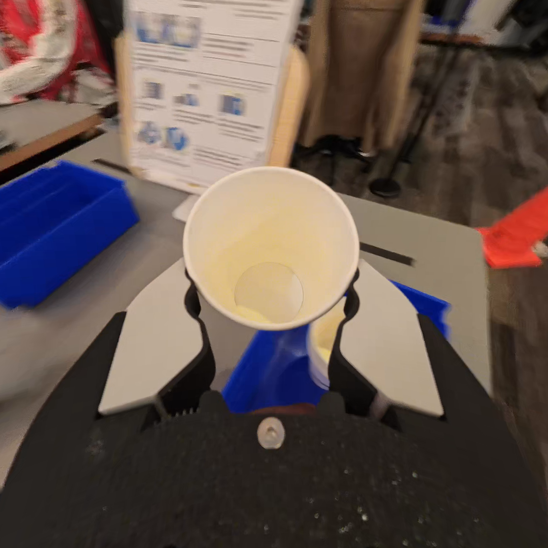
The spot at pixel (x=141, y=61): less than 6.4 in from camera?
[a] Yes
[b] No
[b] No
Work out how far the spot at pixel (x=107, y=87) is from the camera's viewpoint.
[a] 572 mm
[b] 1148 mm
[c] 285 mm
[b] 1148 mm
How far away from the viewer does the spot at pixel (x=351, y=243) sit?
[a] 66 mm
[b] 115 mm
[b] 115 mm
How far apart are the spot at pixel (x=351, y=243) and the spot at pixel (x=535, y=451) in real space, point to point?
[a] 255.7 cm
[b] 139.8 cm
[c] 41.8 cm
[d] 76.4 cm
[b] 139.8 cm
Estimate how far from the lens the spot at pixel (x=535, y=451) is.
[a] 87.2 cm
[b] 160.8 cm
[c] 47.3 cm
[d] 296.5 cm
[a] 87.2 cm
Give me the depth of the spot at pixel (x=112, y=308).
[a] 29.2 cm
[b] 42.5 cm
[b] 42.5 cm
